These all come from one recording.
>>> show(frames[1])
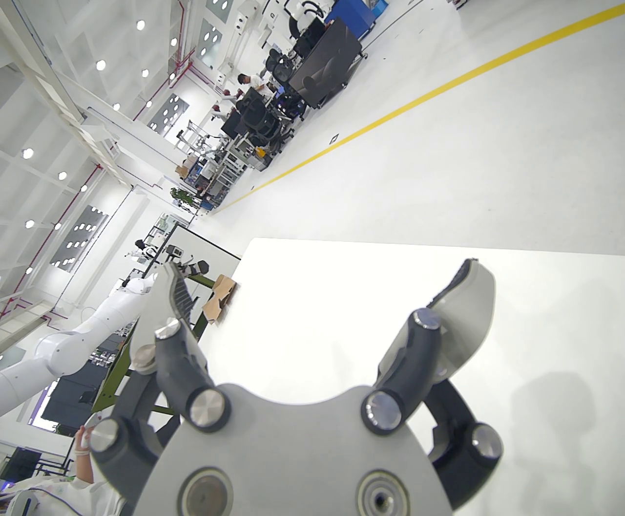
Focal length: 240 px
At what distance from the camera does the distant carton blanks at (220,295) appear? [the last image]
762 millimetres.
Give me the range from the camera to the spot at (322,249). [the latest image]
500 millimetres.
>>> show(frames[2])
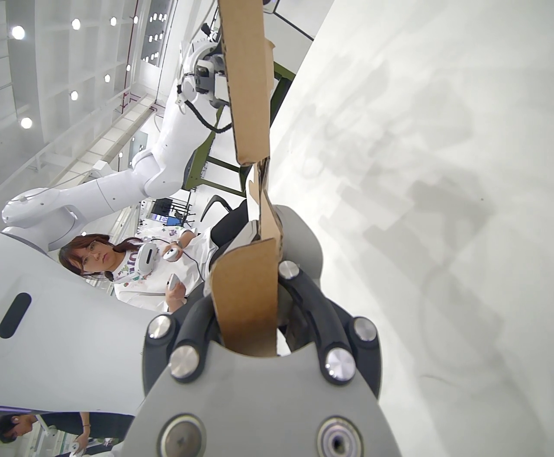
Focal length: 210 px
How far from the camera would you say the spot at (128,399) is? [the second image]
357 millimetres.
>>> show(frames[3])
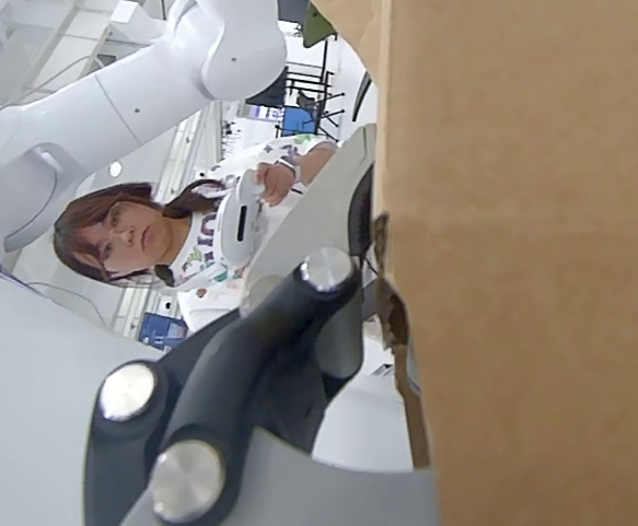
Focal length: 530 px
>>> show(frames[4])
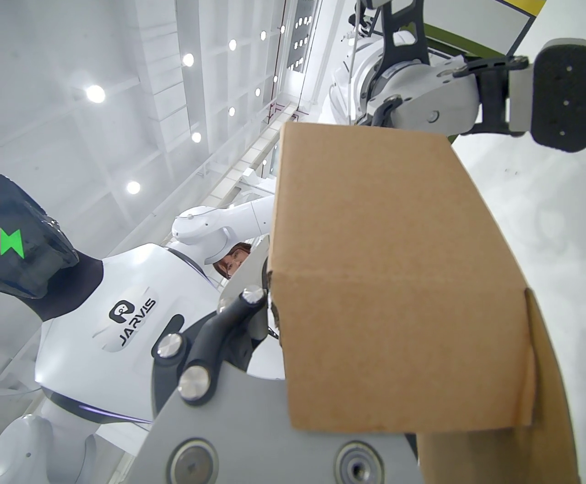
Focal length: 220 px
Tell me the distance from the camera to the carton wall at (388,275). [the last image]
63 millimetres.
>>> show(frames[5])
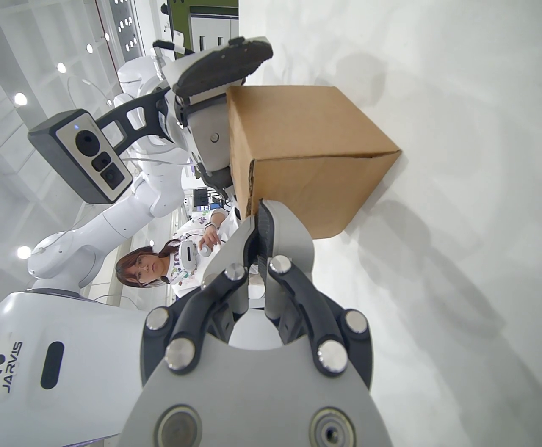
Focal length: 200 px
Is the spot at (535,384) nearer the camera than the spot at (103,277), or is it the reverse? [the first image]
The spot at (535,384).
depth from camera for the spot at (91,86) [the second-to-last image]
2938 millimetres.
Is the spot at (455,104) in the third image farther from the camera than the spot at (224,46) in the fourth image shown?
No.
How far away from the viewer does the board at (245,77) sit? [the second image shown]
79 millimetres.
